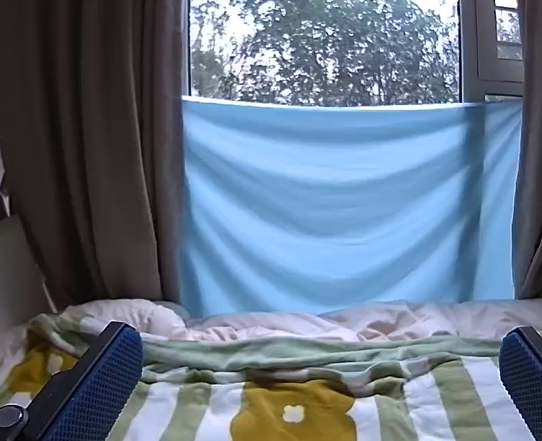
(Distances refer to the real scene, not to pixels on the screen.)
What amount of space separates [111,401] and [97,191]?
106.8cm

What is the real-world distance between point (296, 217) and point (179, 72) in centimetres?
54.8

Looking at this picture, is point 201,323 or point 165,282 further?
point 165,282

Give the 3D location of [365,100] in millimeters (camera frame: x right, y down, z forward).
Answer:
(283, -365, 1234)

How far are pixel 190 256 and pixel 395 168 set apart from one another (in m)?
0.700

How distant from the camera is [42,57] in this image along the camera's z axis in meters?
1.029

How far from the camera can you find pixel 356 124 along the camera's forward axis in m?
1.209

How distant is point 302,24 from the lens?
1193 millimetres

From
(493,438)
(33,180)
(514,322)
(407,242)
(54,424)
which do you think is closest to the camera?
(54,424)

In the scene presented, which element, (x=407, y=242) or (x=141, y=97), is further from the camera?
(x=407, y=242)

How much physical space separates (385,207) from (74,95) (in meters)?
0.962

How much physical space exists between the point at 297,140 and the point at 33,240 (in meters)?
0.867

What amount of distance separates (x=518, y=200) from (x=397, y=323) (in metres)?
0.533

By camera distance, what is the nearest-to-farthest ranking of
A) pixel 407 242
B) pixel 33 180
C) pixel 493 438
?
pixel 493 438, pixel 33 180, pixel 407 242

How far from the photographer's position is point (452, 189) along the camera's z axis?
4.020ft

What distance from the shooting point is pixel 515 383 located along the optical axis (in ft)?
0.311

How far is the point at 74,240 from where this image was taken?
1.195 metres

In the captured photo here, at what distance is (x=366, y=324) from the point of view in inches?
41.20

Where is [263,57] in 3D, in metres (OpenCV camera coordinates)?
(-0.031, -0.496, 1.230)

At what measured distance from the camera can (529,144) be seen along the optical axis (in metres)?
1.032

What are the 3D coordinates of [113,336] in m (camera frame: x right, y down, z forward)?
(-0.042, 0.030, 0.103)

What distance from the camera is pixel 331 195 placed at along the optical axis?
1262 millimetres

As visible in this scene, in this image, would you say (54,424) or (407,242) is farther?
(407,242)
